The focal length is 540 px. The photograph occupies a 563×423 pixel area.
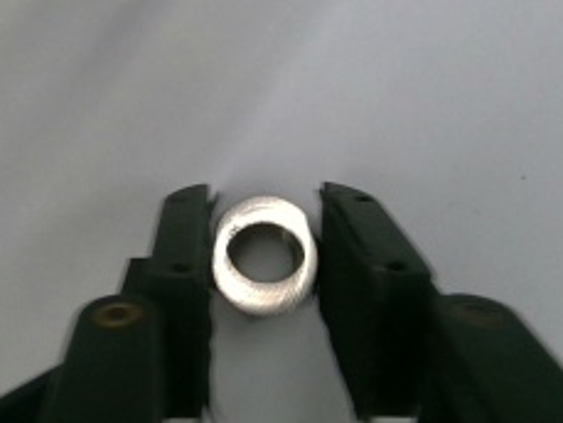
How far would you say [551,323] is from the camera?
0.12 meters

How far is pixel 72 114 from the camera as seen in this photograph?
0.381 ft

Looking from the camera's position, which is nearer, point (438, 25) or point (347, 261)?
point (347, 261)

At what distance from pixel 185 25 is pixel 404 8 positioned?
0.05 meters

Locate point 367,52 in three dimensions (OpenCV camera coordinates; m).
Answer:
(0.019, -0.037, 0.126)

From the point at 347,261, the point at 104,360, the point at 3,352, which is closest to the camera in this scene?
the point at 104,360

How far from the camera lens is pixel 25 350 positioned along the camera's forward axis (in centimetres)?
11.0

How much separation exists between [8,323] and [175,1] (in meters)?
0.08

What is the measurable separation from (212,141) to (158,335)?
2.42 inches

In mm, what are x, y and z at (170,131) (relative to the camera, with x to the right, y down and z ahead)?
(-25, -18, 118)

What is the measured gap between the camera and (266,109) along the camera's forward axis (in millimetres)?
122

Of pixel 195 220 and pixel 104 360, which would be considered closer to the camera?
pixel 104 360

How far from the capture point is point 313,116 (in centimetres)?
12.3

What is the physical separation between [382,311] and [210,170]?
0.06 m

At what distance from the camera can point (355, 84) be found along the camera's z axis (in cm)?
12.5

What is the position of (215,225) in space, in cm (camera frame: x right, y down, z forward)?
(-1.3, 0.3, 10.1)

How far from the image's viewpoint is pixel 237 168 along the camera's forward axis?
119 mm

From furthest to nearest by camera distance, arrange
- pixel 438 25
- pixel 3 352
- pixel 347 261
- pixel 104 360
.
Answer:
1. pixel 438 25
2. pixel 3 352
3. pixel 347 261
4. pixel 104 360

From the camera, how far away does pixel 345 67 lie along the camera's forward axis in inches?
4.93

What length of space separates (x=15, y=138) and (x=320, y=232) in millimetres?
71

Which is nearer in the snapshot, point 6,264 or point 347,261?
point 347,261

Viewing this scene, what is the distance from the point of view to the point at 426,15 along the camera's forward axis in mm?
129
